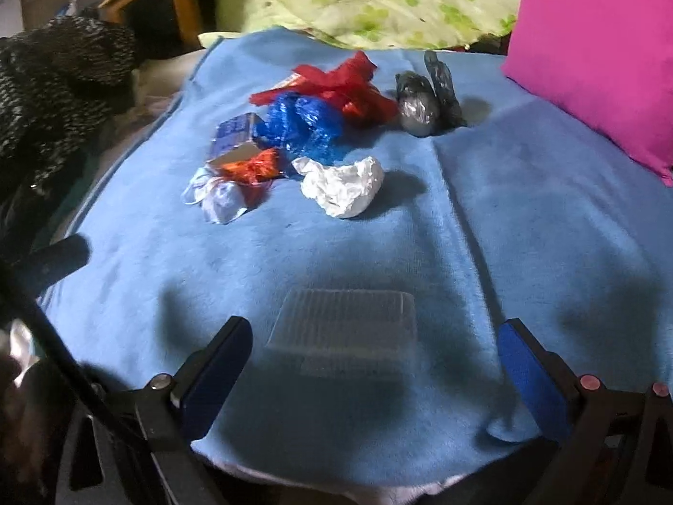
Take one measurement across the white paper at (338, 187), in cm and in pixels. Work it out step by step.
True size ≈ 4.2 cm
Opposite edges: (338, 165), (338, 218)
Size in pixels = 218 - 165 = 53 px
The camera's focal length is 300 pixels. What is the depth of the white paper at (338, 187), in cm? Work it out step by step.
Depth = focal length · true size / size in pixels = 300 · 4.2 / 53 = 23.8 cm
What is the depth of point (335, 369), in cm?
17.0
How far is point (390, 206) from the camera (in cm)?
24.8
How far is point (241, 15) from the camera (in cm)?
76.3
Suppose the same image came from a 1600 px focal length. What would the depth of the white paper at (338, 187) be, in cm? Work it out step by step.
Depth = focal length · true size / size in pixels = 1600 · 4.2 / 53 = 126.8 cm
